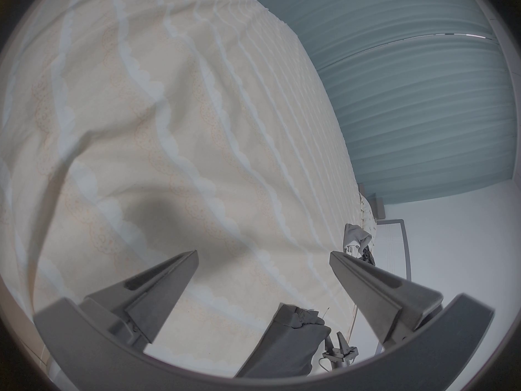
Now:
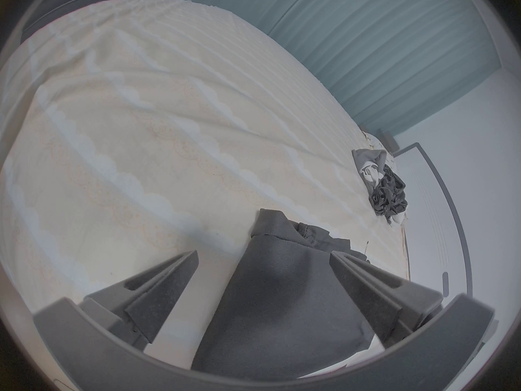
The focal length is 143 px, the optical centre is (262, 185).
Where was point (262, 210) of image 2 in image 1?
[283, 304]
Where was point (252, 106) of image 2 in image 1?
[298, 212]
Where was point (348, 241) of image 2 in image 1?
[317, 312]
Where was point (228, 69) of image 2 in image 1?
[290, 156]
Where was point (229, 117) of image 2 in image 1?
[284, 232]
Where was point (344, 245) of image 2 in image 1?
[314, 315]
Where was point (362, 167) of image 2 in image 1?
[347, 244]
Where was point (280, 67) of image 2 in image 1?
[322, 133]
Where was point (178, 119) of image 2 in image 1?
[255, 245]
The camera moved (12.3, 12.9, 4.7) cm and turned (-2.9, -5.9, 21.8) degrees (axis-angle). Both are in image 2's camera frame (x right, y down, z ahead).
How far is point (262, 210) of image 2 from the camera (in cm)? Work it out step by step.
In image 1: (283, 304)
Lens distortion: too large to triangulate
Depth by eye ≈ 14.4 cm
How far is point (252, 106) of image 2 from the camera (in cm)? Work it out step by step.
In image 1: (298, 212)
Lens distortion: too large to triangulate
Depth by eye ≈ 21.1 cm
